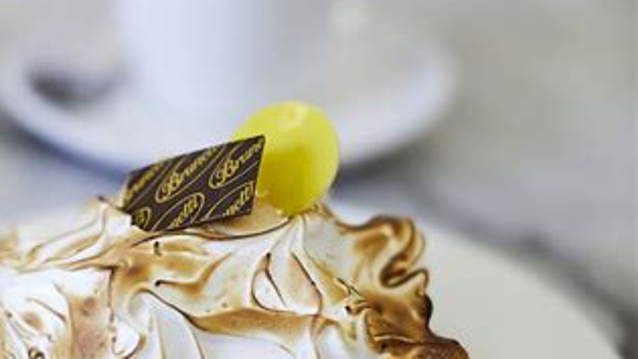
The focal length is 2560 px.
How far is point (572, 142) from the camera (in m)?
0.81
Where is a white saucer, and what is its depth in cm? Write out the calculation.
Location: (132, 130)
Edges: (3, 106), (452, 82)
Size in pixels = sqrt((452 - 3)^2 + (106 - 82)^2) = 450 px
True size ≈ 14.4 cm
Depth = focal length * true size / size in pixels = 2560 * 14.4 / 450 = 81.9 cm
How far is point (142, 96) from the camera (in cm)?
81.9
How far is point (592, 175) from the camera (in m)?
0.79
